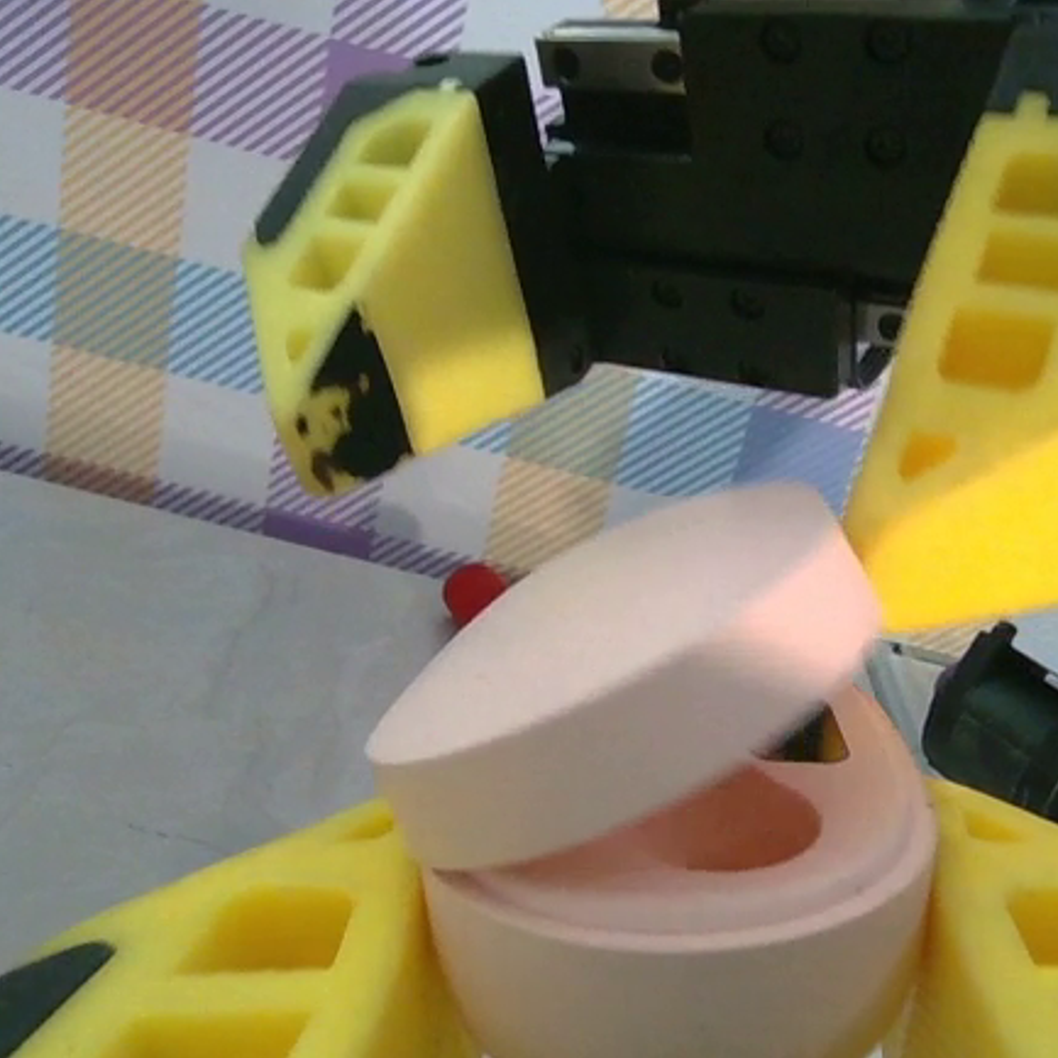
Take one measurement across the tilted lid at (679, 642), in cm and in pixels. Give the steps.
Actual span ≈ 3.8 cm
Edges: (393, 806), (849, 545)
Span in the image = √((849 − 393)² + (806 − 545)²) = 525 px
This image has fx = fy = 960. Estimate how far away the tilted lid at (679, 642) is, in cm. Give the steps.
Distance from the camera = focal length × actual span ÷ span in the image = 960 × 3.8 ÷ 525 = 6.9 cm
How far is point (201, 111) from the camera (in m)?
0.670
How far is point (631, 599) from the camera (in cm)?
8.1
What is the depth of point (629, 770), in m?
0.062
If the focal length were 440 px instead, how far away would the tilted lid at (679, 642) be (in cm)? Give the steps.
Distance from the camera = focal length × actual span ÷ span in the image = 440 × 3.8 ÷ 525 = 3.2 cm
